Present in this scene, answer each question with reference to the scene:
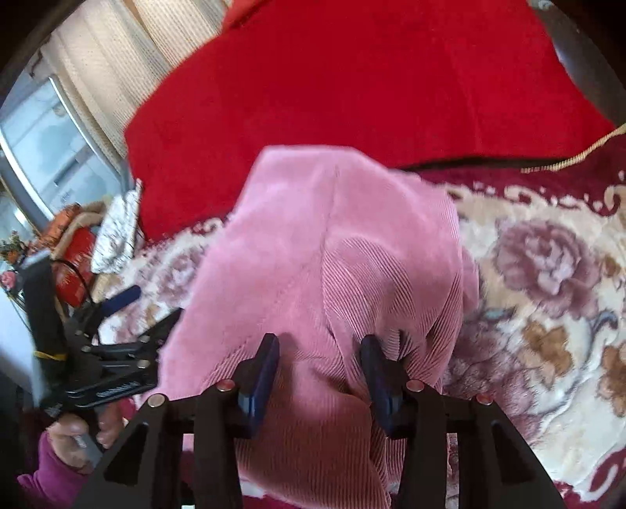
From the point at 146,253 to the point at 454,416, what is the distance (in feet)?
2.686

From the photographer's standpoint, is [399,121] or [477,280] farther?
[399,121]

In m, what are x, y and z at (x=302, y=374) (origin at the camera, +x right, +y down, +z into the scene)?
(-0.007, 0.049, 0.108)

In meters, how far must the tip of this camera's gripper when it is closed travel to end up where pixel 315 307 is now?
0.019

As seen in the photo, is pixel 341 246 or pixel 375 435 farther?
pixel 341 246

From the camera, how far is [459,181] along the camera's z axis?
27.6cm

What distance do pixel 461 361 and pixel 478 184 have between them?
0.246 metres

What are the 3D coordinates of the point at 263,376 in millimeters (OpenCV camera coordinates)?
(-21, 40, 86)

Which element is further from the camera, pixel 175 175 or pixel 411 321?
pixel 175 175

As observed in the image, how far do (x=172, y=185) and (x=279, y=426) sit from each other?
771 mm

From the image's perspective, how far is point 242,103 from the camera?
437 millimetres

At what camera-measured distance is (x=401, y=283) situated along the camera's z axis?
123mm

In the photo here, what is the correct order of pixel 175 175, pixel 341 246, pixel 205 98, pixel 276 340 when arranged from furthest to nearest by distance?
pixel 175 175 > pixel 205 98 > pixel 341 246 > pixel 276 340

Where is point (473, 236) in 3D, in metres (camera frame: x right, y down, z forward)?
(0.163, -0.039, 0.210)

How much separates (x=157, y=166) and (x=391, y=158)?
2.458ft

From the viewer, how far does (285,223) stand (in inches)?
7.38

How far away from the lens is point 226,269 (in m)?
0.177

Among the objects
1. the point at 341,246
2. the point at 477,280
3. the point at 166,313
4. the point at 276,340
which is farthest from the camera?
the point at 166,313

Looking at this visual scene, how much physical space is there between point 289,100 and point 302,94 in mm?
32

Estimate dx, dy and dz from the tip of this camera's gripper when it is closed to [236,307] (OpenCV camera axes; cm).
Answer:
(-5.4, -1.4, 2.3)

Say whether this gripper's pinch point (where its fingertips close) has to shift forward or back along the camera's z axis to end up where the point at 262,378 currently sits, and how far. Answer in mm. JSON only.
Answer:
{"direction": "back", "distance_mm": 44}

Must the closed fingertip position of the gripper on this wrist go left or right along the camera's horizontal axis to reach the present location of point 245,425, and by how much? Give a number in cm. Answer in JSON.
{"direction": "left", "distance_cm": 2.4}

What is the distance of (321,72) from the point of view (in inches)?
13.32

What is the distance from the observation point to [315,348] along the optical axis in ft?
0.386

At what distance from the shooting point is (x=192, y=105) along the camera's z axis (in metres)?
0.493

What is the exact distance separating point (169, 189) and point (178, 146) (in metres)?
0.146

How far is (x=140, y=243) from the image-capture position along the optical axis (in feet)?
2.433
